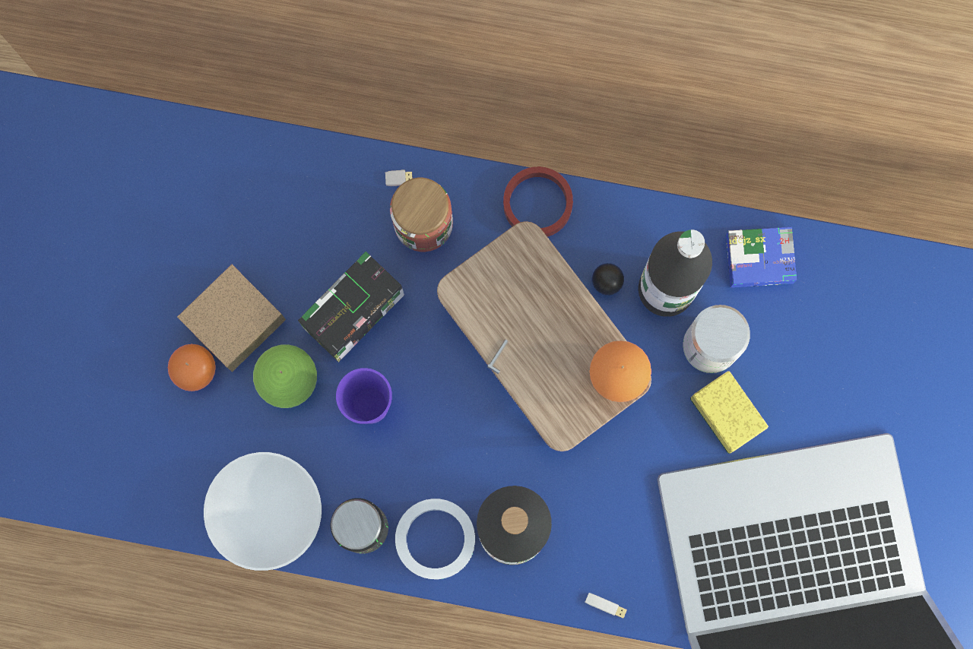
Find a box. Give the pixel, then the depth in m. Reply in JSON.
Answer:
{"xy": [761, 257], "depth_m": 2.262}

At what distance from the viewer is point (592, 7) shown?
212.5 centimetres

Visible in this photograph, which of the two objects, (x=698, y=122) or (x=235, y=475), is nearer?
(x=235, y=475)

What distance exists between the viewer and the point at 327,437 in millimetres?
2258

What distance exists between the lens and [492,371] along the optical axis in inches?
85.84

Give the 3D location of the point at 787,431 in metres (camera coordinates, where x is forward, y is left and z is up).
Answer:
(2.255, -0.396, -0.140)

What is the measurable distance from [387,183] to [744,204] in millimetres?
851

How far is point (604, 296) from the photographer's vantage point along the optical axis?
2285 millimetres

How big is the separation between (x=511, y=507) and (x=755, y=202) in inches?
44.97

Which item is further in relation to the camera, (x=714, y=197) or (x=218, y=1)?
(x=714, y=197)

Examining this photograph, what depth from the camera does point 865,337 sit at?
89.52 inches

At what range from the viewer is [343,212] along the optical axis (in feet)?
7.563

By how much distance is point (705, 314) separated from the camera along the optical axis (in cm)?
216.9

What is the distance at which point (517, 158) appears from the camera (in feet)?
9.576

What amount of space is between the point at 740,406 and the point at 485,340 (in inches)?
13.54

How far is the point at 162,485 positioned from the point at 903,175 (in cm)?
118.9

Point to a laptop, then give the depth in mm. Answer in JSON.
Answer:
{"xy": [800, 552], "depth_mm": 2217}

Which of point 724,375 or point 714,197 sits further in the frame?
point 714,197

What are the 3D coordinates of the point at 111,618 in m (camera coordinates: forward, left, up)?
(3.097, 0.678, -0.531)
